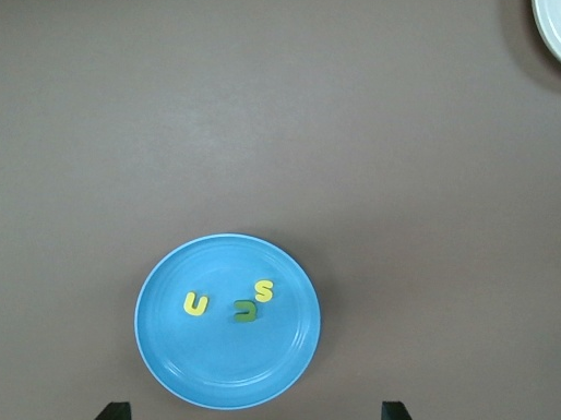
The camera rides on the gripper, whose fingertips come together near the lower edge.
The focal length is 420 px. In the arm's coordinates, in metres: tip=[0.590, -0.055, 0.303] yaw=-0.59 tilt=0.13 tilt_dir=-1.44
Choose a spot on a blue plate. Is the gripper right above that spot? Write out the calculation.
Blue plate: at (234, 351)
Spot straight below the gripper: (251, 256)
Error right in the image ~ -0.024 m
Error up in the image ~ -0.108 m
Image right, in the arm's axes = (cos(yaw), sin(yaw)) = (cos(-0.59), sin(-0.59)) = (0.831, -0.556)
Image up, in the arm's axes = (-sin(yaw), cos(yaw)) = (0.556, 0.831)
Move = error right * image right + error up * image up = -0.024 * (0.831, -0.556) + (-0.108) * (0.556, 0.831) = (-0.080, -0.076) m
Goal = tip + move = (0.590, -0.055) + (-0.080, -0.076) = (0.510, -0.131) m
Distance to move = sqrt((-0.080)**2 + (-0.076)**2) = 0.110 m
Lined up (within 0.02 m)? 0.110 >= 0.02, so no
